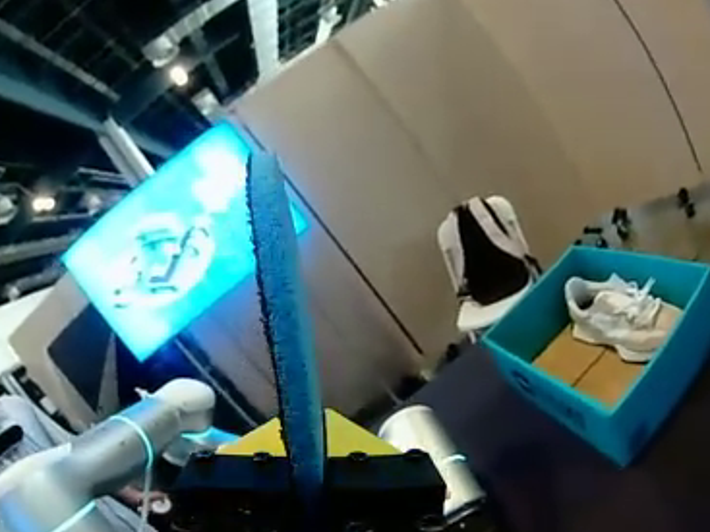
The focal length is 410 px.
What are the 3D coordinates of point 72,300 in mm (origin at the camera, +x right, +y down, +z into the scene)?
(-1764, 226, 2114)

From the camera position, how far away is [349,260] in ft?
6.928

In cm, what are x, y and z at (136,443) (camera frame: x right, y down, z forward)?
(-31.6, 26.6, 49.8)

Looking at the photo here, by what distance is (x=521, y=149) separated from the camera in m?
2.150

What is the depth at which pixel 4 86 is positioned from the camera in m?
2.961

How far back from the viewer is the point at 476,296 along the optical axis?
1.886 m

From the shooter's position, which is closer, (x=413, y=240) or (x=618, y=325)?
(x=618, y=325)

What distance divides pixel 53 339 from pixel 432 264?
96.74 inches

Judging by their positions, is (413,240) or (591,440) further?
(413,240)

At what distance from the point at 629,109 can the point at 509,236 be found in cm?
110.3

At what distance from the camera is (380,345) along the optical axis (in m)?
2.229

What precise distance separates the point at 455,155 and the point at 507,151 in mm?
335

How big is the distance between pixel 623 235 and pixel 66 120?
20.649 ft

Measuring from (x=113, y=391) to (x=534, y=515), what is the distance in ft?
6.322

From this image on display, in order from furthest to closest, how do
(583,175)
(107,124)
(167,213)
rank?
(107,124), (583,175), (167,213)

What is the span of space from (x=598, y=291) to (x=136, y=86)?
6.458m

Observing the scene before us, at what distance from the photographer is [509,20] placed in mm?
1871

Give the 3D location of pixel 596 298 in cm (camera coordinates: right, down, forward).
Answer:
(44.6, 6.0, 65.3)

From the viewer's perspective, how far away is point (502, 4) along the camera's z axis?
182.4 centimetres

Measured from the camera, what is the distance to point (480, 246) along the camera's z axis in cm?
181.0

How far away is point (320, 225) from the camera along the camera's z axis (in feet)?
6.737

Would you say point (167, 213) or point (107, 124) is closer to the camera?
point (167, 213)

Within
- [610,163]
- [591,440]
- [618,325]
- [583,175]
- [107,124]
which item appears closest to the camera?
[591,440]
